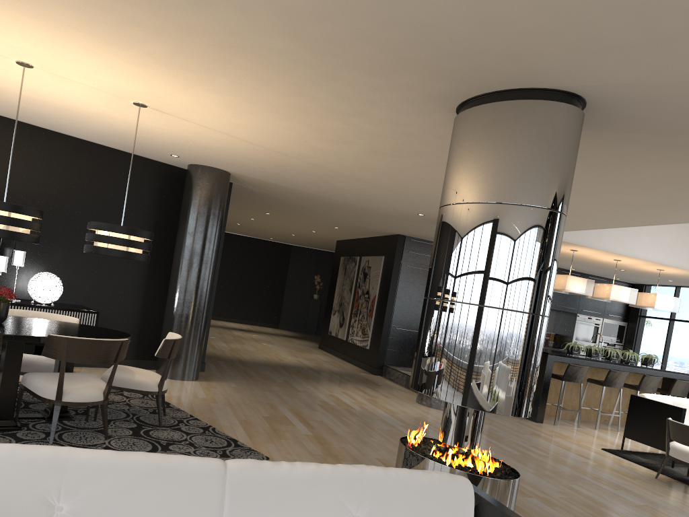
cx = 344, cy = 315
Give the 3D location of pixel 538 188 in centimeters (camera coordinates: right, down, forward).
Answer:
(108, -71, 331)

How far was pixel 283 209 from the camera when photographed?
1045 centimetres

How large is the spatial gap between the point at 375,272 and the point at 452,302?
850 centimetres

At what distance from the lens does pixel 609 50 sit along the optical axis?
2759 millimetres

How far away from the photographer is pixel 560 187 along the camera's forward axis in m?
3.34

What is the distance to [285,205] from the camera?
392 inches

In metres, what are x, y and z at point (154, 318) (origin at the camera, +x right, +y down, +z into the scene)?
(-2.54, 0.04, 7.95)

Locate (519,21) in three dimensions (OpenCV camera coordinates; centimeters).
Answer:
(77, -130, 262)

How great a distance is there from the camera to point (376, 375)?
11.4 m

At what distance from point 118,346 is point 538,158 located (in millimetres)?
3242

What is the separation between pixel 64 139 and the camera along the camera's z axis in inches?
273

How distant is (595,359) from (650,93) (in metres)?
6.70

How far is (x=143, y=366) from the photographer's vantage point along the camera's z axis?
7.92m

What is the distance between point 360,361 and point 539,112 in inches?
360

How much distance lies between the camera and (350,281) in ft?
43.7

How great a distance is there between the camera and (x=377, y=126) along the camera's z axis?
180 inches

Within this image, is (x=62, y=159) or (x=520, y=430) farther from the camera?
(x=520, y=430)

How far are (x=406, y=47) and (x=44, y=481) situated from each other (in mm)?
2599

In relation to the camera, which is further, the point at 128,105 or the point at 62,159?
the point at 62,159

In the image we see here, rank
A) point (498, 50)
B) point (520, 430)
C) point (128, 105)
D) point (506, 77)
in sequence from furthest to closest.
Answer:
point (520, 430) → point (128, 105) → point (506, 77) → point (498, 50)

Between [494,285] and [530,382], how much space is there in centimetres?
59

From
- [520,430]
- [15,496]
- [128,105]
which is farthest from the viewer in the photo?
[520,430]

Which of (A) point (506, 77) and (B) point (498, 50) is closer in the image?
(B) point (498, 50)
